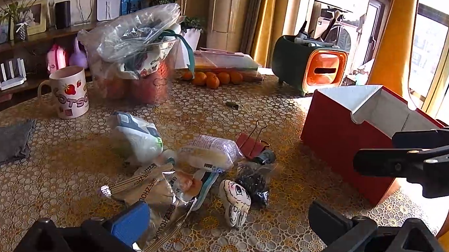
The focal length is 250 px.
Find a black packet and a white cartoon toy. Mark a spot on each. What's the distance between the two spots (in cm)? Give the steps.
Black packet: at (253, 184), depth ~ 32.0 cm
White cartoon toy: at (233, 203), depth ~ 28.5 cm
Gap across the image ~ 3.2 cm
Depth gap = 32.0 - 28.5 = 3.5 cm
Total distance = sqrt(gap across the image**2 + depth gap**2) = sqrt(3.2**2 + 3.5**2) = 4.7 cm
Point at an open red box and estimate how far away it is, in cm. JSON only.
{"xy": [337, 135], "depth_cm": 39.5}
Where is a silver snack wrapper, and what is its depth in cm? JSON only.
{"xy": [152, 191], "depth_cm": 26.7}
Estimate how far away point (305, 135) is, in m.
0.463
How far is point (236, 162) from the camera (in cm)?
39.0
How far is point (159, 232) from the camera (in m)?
0.254
